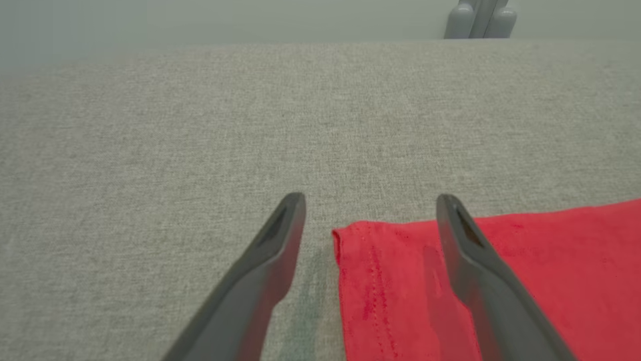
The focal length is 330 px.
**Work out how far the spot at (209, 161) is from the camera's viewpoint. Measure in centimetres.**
18.1 centimetres

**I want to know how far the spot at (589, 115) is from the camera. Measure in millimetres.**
180 millimetres

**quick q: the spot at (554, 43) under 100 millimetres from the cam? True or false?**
False

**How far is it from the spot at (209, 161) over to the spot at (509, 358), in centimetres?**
16.1 centimetres

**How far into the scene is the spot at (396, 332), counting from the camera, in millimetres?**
117 millimetres

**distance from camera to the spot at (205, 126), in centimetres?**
19.7 centimetres

